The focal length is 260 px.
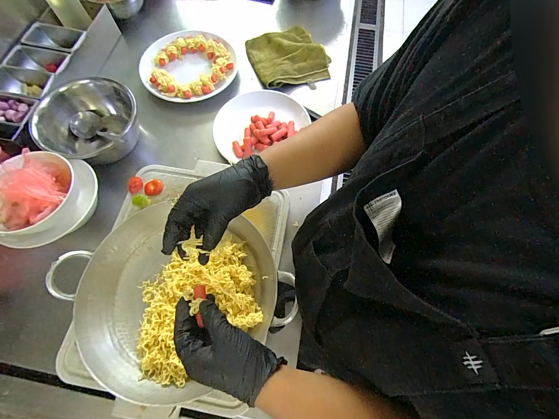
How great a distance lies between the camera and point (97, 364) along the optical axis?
40.6 cm

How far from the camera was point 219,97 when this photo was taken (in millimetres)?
708

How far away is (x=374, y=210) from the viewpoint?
0.235 meters

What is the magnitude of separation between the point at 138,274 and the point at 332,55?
741 millimetres

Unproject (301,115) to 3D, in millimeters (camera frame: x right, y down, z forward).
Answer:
(54, -232, 650)

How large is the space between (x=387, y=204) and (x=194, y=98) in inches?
24.71

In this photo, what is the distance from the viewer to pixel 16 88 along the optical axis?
26.90 inches

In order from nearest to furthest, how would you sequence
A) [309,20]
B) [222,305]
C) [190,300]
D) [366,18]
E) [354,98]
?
[190,300], [354,98], [222,305], [309,20], [366,18]

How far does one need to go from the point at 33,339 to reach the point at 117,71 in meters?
0.722

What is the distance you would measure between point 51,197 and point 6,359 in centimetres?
30.6

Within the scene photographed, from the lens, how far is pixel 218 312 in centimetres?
30.6

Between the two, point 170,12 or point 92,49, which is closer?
point 92,49

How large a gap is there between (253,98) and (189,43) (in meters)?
0.283

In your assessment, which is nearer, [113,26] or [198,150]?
[198,150]

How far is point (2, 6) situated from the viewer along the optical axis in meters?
0.693

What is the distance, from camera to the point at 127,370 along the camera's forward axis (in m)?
0.424

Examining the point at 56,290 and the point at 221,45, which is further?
the point at 221,45

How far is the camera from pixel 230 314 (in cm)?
44.4

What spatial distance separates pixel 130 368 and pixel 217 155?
46.3 cm

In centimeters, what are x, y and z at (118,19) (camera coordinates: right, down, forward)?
(-49.5, -58.6, 81.7)

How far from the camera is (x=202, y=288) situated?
344mm

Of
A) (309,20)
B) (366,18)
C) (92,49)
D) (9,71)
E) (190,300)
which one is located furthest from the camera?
(366,18)

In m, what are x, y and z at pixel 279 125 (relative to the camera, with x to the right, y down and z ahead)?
(-0.001, -0.208, 0.654)
